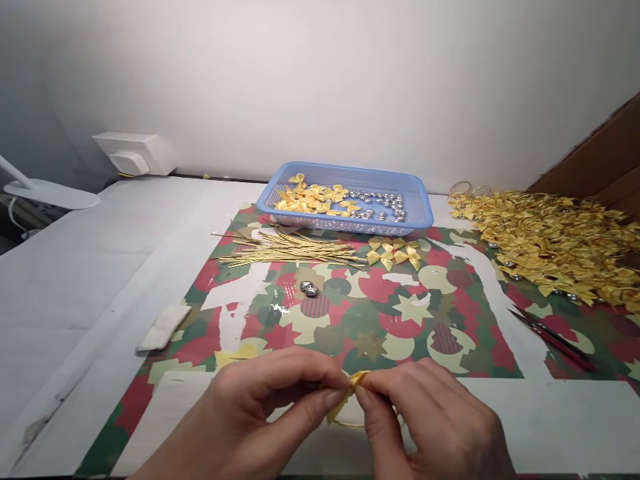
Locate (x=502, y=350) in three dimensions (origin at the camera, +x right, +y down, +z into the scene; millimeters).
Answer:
(212, 169, 267)

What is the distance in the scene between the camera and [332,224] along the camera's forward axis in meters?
0.391

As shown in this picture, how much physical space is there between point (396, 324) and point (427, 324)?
3.8 centimetres

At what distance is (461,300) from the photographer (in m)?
0.311

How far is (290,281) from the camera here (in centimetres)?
33.0

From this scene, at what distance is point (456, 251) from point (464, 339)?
6.80 inches

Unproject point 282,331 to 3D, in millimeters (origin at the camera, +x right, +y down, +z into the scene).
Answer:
(-39, 133, 283)

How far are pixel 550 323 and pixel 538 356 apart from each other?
0.066 m

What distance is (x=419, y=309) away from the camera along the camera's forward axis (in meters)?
0.302

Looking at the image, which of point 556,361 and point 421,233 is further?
point 421,233

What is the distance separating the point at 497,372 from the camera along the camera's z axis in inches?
9.84

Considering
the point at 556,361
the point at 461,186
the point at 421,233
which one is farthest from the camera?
the point at 461,186

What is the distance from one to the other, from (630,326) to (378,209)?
416 mm

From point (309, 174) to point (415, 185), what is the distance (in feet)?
0.679

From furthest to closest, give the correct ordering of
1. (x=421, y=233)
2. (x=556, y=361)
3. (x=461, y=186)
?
(x=461, y=186) > (x=421, y=233) > (x=556, y=361)

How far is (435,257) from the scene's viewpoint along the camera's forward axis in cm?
36.5

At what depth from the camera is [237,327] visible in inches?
11.26

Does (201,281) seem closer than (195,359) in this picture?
No

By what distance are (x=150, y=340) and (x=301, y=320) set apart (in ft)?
0.488

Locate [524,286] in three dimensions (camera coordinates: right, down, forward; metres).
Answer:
(0.301, 0.092, 0.327)

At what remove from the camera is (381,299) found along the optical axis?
31.2 cm

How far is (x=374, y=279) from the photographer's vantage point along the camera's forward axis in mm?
334

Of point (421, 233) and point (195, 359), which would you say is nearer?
point (195, 359)
